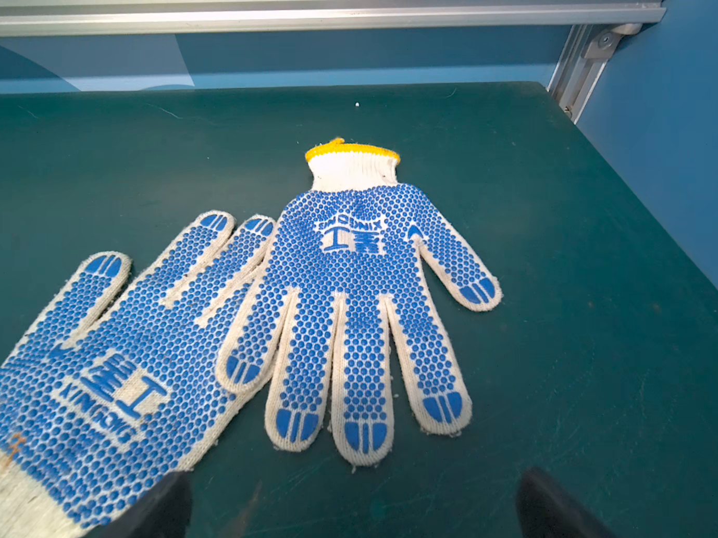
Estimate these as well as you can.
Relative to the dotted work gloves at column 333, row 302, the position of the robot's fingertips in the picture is lower.
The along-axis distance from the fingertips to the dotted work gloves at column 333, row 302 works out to 0.114 m.
